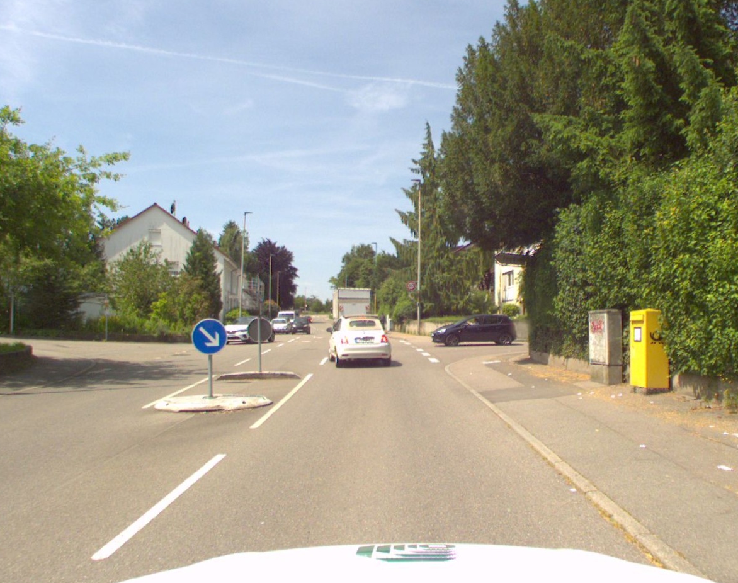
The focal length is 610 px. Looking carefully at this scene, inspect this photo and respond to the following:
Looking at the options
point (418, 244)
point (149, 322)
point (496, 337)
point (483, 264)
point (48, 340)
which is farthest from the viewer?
point (418, 244)

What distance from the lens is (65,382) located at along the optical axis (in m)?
15.2

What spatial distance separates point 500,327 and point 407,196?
766 inches

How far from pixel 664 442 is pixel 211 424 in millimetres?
5938

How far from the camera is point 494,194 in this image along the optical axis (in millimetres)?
13499

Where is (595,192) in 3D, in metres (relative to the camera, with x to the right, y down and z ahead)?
(4.20, -1.80, 11.16)

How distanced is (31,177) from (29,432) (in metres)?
8.42

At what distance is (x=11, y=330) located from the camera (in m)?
31.1

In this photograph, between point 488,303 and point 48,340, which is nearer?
point 48,340

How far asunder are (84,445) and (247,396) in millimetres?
3406

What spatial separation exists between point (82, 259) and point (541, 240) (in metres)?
13.3

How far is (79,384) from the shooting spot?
578 inches

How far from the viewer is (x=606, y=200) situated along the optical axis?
1087 cm

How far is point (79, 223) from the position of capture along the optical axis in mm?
17114

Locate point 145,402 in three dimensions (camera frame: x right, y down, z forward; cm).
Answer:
(-397, 197, 1108)

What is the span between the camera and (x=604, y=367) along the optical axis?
35.5 ft

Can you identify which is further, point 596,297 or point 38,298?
point 38,298

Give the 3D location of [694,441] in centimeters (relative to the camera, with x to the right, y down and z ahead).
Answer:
(345, 157, 624)

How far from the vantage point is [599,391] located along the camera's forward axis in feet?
32.6

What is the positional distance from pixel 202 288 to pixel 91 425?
30052 millimetres

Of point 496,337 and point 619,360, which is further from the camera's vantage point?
point 496,337

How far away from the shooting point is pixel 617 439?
21.7 ft

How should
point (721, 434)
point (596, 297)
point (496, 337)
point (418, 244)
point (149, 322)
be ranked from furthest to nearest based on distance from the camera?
point (418, 244), point (149, 322), point (496, 337), point (596, 297), point (721, 434)
